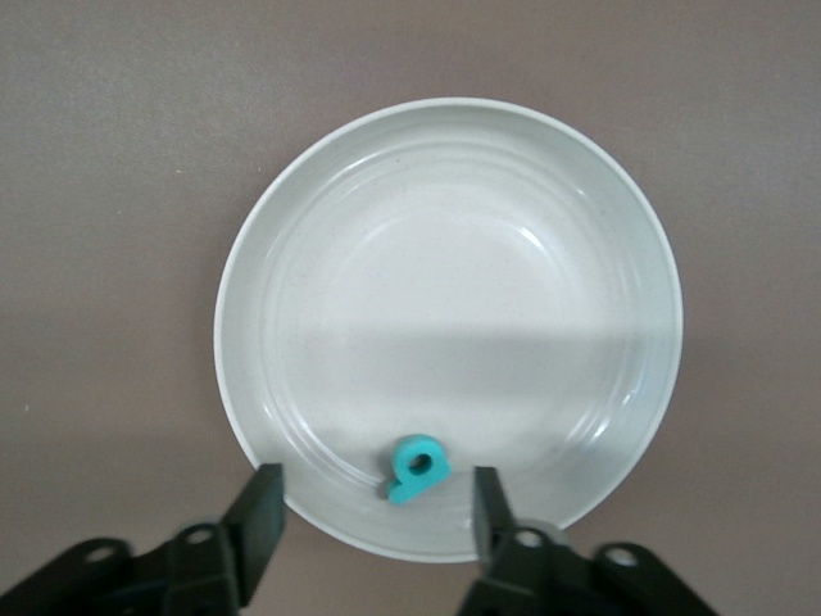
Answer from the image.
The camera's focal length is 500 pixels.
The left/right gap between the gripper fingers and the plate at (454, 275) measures 3.0 centimeters right.
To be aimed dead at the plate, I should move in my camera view up.
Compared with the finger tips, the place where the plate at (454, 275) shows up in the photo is higher.
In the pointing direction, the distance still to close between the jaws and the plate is 6.8 centimeters.
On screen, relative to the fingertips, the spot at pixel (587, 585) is lower.
